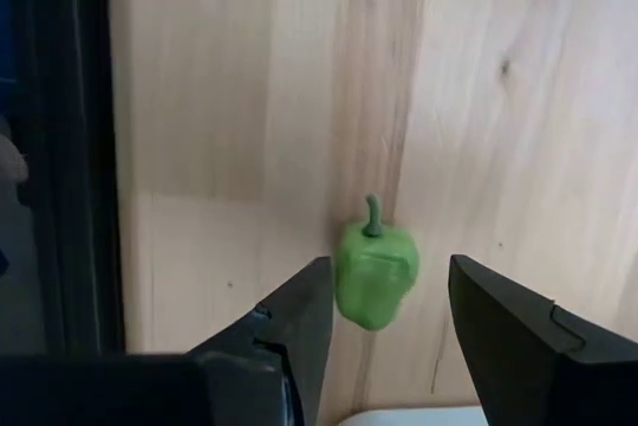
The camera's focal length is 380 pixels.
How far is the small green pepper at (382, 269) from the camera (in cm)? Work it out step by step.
True size ≈ 2.7 cm
Endpoints: (339, 244), (411, 287)
Size in pixels = √((411 - 339)² + (287 - 244)²) = 84 px
Distance from the camera = focal length × true size / size in pixels = 380 × 2.7 / 84 = 12.2 cm
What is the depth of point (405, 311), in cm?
14.8
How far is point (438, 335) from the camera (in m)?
0.152
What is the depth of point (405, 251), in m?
0.119
